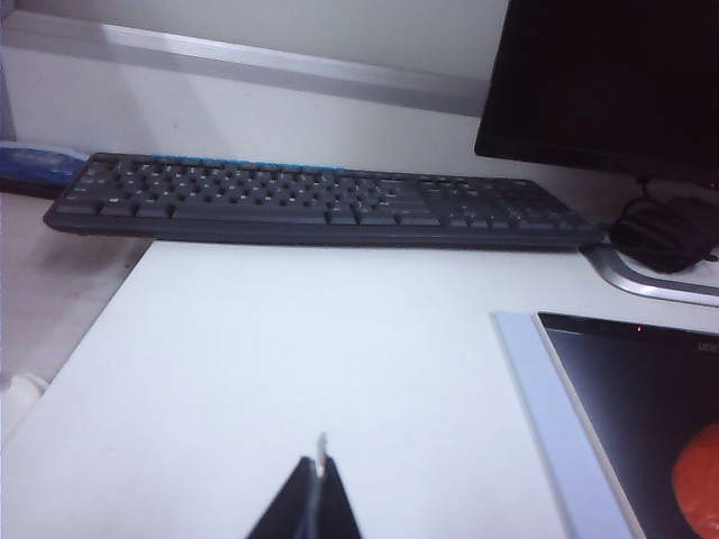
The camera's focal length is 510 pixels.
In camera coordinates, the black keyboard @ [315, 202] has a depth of 41.1cm.
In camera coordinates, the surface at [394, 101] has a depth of 56.1cm.
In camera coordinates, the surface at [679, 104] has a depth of 38.4cm.
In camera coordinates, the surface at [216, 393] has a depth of 24.7cm.
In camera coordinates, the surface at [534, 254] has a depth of 44.3cm.
